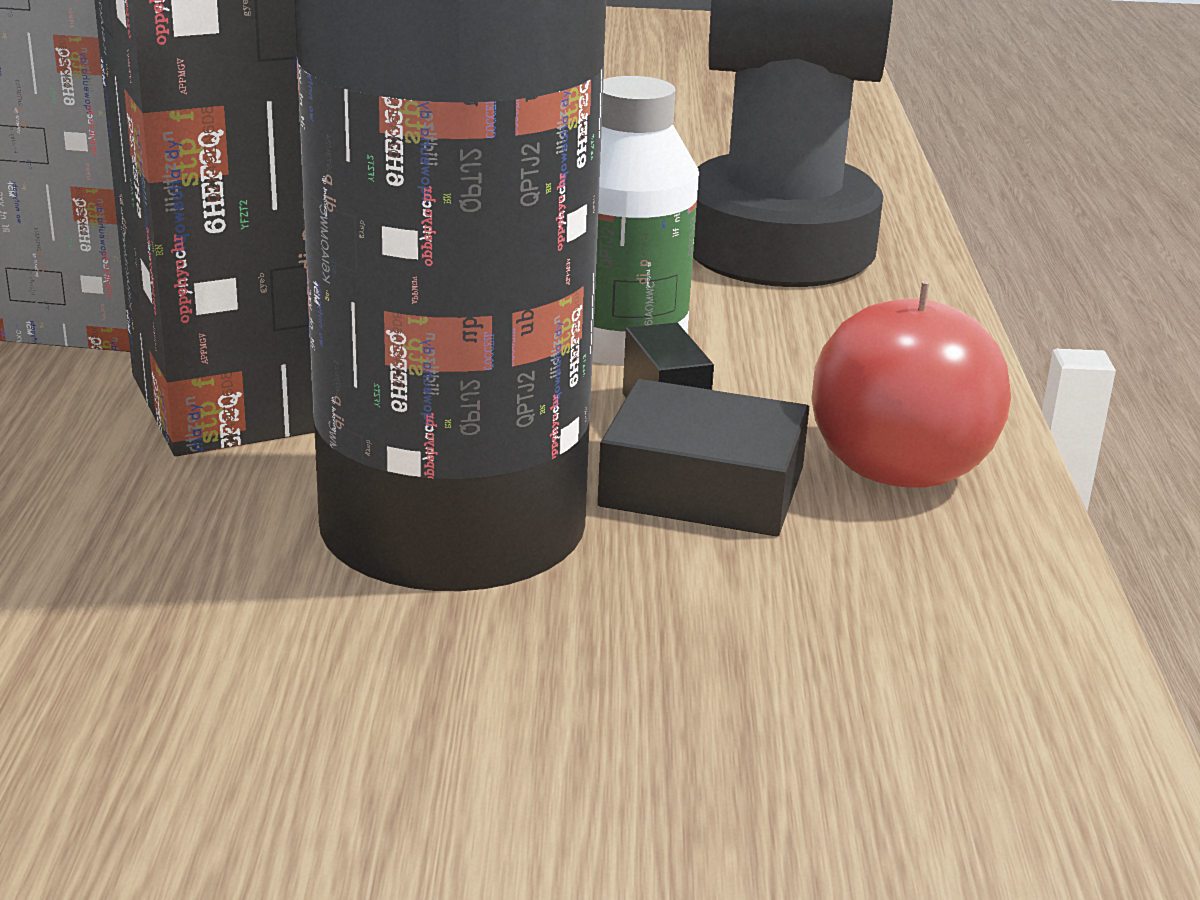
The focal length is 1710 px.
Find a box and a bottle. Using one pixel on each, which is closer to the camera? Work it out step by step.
Box: at (703, 456), depth ~ 55.9 cm
Bottle: at (641, 215), depth ~ 64.6 cm
Comparison: 55.9 < 64.6
Answer: box
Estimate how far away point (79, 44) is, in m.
0.612
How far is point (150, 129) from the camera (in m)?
0.541
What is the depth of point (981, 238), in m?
3.352
